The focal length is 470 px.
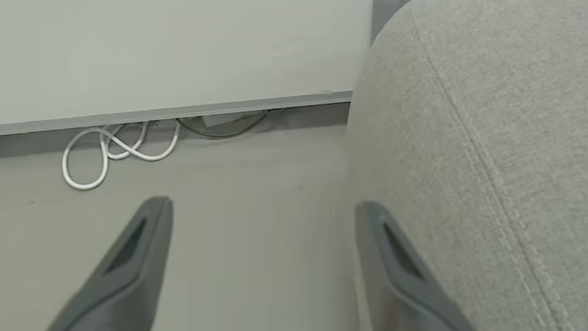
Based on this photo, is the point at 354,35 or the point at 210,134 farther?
the point at 210,134

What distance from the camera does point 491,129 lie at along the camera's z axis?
239mm

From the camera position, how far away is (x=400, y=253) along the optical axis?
90 mm

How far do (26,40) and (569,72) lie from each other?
2.182 feet

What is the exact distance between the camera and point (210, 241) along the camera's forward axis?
0.625 metres

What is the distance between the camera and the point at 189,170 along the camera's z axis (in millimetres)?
739

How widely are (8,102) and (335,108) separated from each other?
545 mm

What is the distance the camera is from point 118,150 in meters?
0.778

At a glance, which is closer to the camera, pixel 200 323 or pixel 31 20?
pixel 200 323

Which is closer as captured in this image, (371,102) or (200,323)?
(371,102)

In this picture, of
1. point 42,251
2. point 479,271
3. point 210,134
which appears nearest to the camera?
point 479,271

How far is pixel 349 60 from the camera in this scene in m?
0.715

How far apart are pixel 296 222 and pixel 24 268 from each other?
0.377 m

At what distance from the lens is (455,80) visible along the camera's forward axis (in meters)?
0.281

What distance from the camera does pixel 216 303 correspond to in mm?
549

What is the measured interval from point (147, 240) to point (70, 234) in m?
0.632

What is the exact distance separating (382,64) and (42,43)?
0.518m

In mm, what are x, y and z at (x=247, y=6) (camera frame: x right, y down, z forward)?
(-65, -218, 643)

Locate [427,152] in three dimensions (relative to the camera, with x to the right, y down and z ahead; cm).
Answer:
(7.4, -0.7, 26.4)

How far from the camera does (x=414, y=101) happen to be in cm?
30.0

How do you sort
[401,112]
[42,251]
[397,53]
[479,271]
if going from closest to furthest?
[479,271], [401,112], [397,53], [42,251]

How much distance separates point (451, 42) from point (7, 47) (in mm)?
616

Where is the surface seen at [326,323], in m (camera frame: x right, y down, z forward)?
(0.036, 0.183, 0.527)
